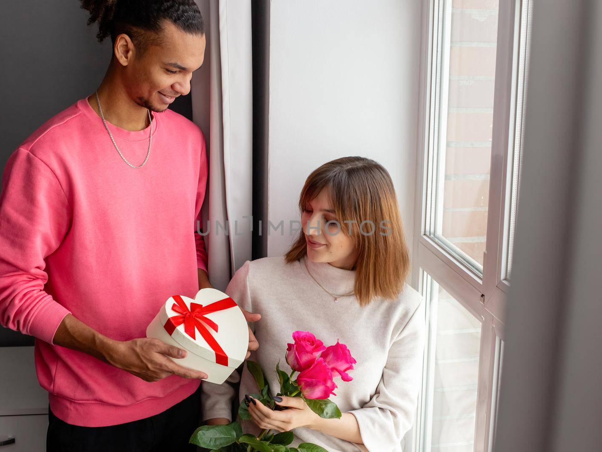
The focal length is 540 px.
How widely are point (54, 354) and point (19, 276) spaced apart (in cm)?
23

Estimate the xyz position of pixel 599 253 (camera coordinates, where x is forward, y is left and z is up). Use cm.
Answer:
(39, -21, -2)

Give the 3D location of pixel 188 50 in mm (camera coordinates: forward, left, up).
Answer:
(1160, 241, 377)

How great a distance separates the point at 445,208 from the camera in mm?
1425

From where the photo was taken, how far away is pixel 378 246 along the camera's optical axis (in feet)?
4.13

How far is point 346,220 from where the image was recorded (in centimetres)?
122

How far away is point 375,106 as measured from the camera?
1.48m

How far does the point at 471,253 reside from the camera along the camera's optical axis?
125 cm

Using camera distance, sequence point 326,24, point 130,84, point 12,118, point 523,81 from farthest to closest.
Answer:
point 12,118
point 326,24
point 130,84
point 523,81

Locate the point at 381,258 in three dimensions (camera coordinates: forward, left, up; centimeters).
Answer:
(127, -19, -8)

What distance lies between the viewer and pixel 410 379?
1261mm

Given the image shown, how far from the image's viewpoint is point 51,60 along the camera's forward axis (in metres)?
1.82

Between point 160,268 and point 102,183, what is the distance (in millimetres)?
247

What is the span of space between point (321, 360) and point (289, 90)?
735 mm

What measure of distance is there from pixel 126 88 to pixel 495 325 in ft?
3.05

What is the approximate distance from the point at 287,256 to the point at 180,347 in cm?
37

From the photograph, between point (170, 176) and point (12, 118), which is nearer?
point (170, 176)

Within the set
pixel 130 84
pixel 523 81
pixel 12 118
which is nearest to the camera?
pixel 523 81

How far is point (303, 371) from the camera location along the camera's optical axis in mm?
981

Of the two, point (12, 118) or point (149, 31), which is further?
point (12, 118)

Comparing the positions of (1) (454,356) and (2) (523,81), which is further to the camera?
(1) (454,356)

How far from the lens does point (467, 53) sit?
1270mm

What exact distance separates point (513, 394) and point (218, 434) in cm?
77
